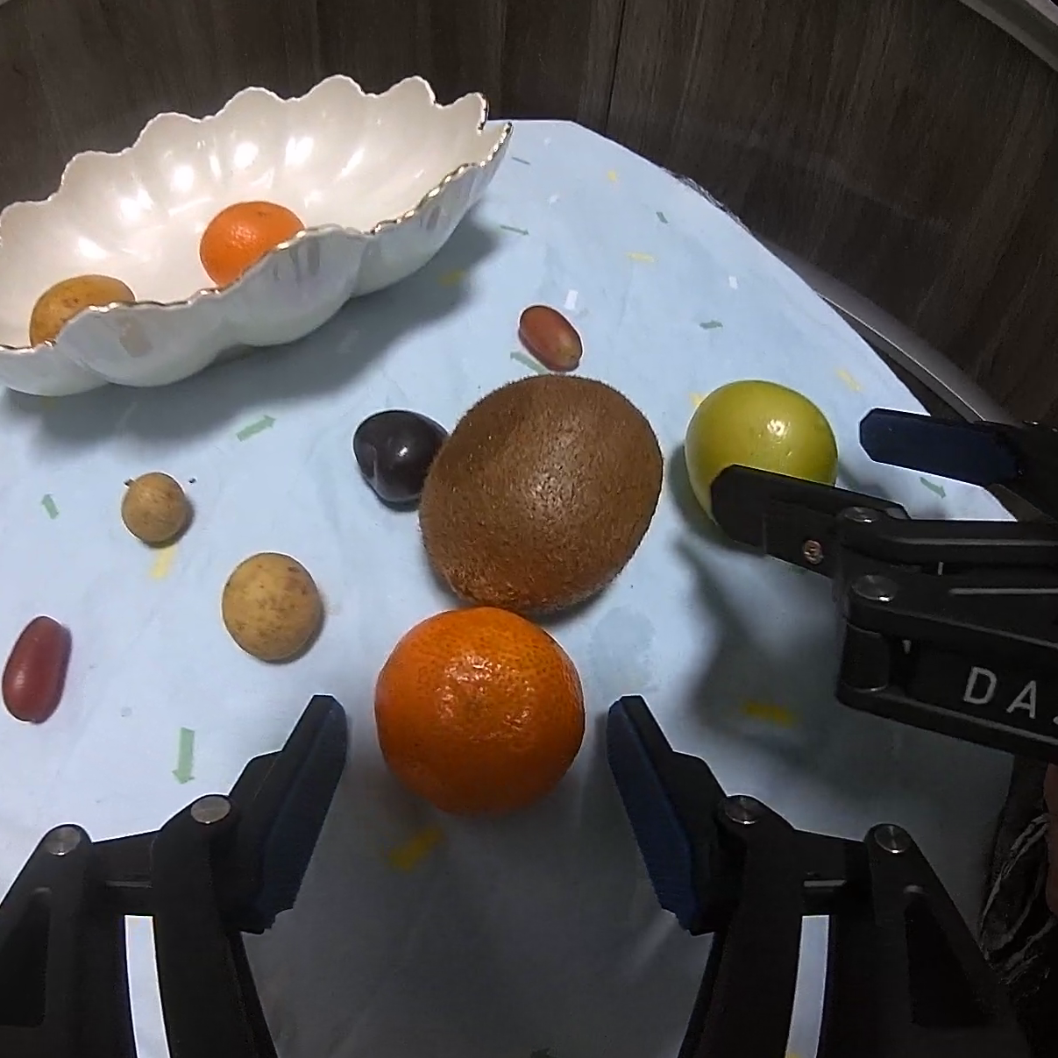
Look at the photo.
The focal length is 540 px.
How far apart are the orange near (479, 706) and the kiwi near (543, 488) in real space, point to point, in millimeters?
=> 46 mm.
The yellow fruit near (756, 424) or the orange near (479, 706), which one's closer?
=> The orange.
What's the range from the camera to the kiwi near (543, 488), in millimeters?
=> 110 mm.
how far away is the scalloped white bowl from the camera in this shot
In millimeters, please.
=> 245 mm.
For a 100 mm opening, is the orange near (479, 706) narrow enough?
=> Yes.
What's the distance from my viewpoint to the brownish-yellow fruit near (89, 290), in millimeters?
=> 152 mm.
